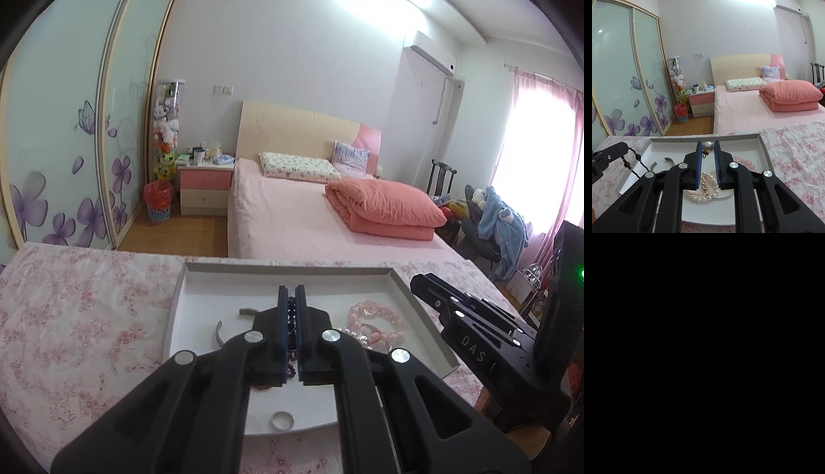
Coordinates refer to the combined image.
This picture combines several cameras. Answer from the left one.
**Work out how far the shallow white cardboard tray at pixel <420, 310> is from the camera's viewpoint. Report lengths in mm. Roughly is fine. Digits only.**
278

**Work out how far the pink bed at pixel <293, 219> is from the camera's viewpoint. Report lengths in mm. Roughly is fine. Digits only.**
1181

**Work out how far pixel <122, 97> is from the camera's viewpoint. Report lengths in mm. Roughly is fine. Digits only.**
962

